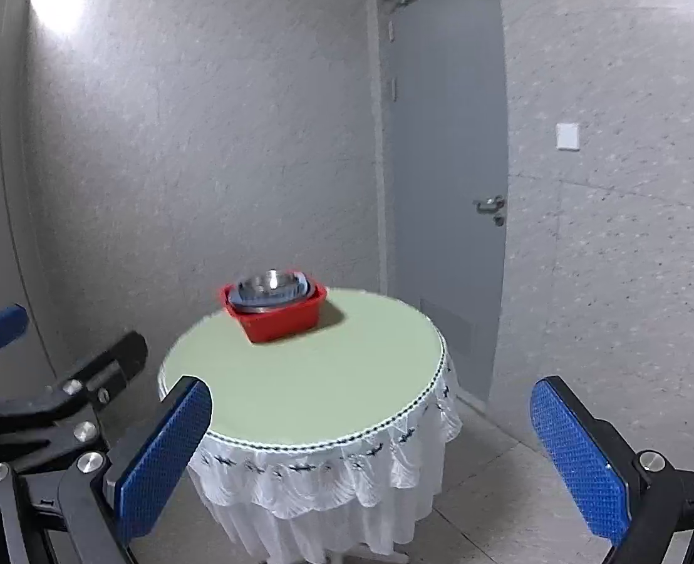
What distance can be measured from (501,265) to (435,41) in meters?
1.117

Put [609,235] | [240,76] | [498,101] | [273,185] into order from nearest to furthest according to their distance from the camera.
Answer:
1. [609,235]
2. [498,101]
3. [240,76]
4. [273,185]

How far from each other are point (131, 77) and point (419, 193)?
1.580 metres

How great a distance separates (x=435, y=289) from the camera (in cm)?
205.7

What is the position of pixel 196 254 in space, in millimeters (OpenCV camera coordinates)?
(-753, -134, 1841)

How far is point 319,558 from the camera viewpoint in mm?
679

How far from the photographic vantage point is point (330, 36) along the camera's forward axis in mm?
1802

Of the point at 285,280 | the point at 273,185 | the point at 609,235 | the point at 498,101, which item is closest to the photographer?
the point at 285,280

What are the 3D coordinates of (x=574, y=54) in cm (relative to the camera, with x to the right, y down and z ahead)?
(74.3, -75.4, 95.9)

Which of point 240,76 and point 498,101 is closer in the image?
point 498,101

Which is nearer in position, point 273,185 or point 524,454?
point 524,454

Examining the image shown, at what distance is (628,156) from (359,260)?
163.3 centimetres

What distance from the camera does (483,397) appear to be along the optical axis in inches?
73.39

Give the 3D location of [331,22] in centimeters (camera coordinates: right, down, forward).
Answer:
(-10.5, -141.5, 177.6)

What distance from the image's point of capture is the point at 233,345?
0.821 m

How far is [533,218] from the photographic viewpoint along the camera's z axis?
1.332m

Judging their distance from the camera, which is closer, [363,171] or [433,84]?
[433,84]

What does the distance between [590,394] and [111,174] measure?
2.244m

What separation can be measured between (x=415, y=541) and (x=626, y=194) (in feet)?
4.614

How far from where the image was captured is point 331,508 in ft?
1.988

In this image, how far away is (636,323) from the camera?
1014 mm

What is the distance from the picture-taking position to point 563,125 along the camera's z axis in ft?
3.603

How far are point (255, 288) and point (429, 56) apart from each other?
1.479 m
